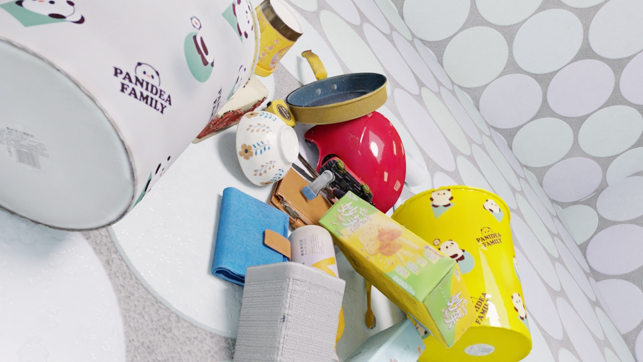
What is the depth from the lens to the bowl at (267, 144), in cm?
69.2
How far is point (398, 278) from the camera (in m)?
0.62
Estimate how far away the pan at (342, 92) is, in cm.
95.4
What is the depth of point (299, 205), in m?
0.73
